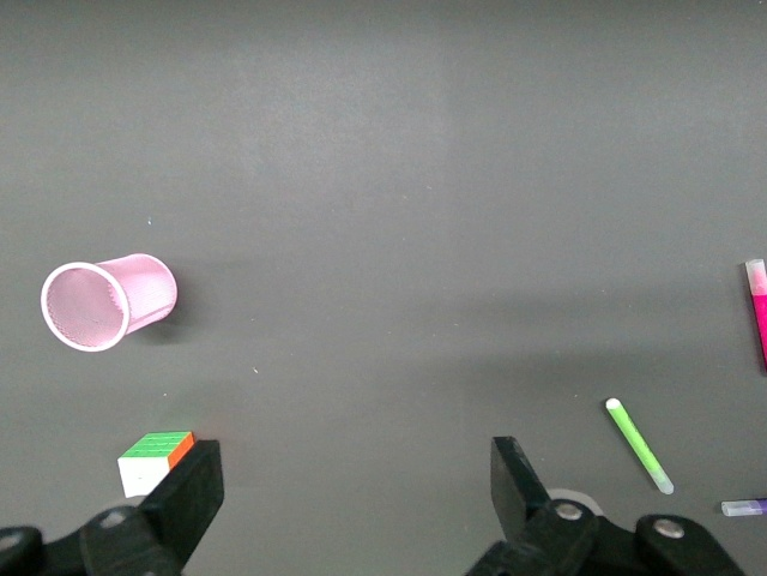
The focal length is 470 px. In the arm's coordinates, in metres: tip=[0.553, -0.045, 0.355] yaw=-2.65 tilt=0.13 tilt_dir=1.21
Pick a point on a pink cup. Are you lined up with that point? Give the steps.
Pink cup: pixel (106, 303)
Where the gripper would land: (409, 292)
Gap right in the picture ≈ -0.323 m
Gap up in the picture ≈ 0.001 m
Picture right, in the arm's axes = (cos(yaw), sin(yaw)) = (cos(-2.65), sin(-2.65)) = (-0.882, -0.472)
Picture up, in the arm's axes = (-sin(yaw), cos(yaw)) = (0.472, -0.882)
Move = gap right * picture right + gap up * picture up = -0.323 * (-0.882, -0.472) + 0.001 * (0.472, -0.882) = (0.285, 0.152) m
New position = tip + move = (0.553, -0.045) + (0.285, 0.152) = (0.838, 0.107) m
Distance to move = sqrt(0.285^2 + 0.152^2) = 0.323 m
Lined up (within 0.02 m)? 0.323 >= 0.02, so no
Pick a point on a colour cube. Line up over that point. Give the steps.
Colour cube: pixel (157, 460)
Where the gripper would land: (409, 292)
Gap right in the picture ≈ -0.281 m
Gap up in the picture ≈ -0.177 m
Picture right, in the arm's axes = (cos(yaw), sin(yaw)) = (cos(-2.65), sin(-2.65)) = (-0.882, -0.472)
Picture up, in the arm's axes = (-sin(yaw), cos(yaw)) = (0.472, -0.882)
Move = gap right * picture right + gap up * picture up = -0.281 * (-0.882, -0.472) + (-0.177) * (0.472, -0.882) = (0.164, 0.289) m
New position = tip + move = (0.553, -0.045) + (0.164, 0.289) = (0.717, 0.244) m
Distance to move = sqrt(0.164^2 + 0.289^2) = 0.332 m
Lined up before the move (within 0.02 m)? 0.332 >= 0.02, so no
